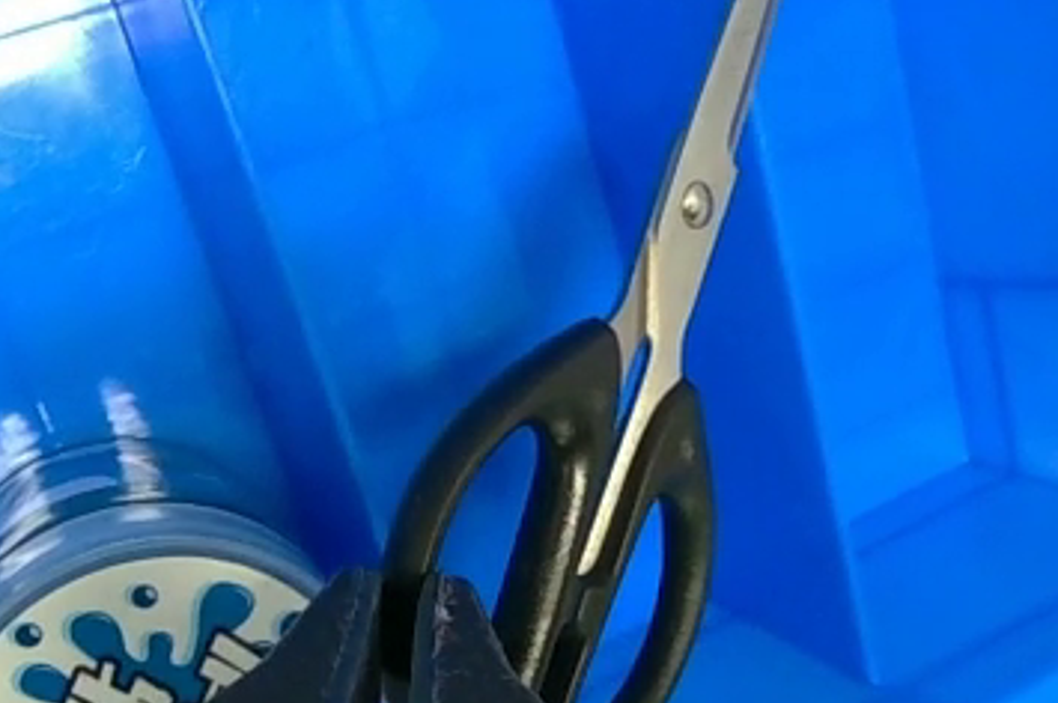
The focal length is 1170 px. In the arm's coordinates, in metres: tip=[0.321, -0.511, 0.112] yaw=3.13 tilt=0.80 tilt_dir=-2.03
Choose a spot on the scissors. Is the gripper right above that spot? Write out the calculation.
Scissors: pixel (618, 454)
Spot straight below the gripper: (240, 481)
Gap right in the image: about 0.036 m
Gap up in the image: about 0.015 m
Image right, in the arm's axes = (cos(yaw), sin(yaw)) = (cos(3.13), sin(3.13)) = (-1.000, 0.012)
Image up, in the arm's axes = (-sin(yaw), cos(yaw)) = (-0.012, -1.000)
Move = gap right * image right + gap up * image up = 0.036 * (-1.000, 0.012) + 0.015 * (-0.012, -1.000) = (-0.036, -0.015) m
Target = tip + move = (0.321, -0.511) + (-0.036, -0.015) = (0.285, -0.526) m
Length of the move = sqrt((-0.036)^2 + (-0.015)^2) = 0.039 m
Lined up (within 0.02 m)? 0.039 >= 0.02, so no
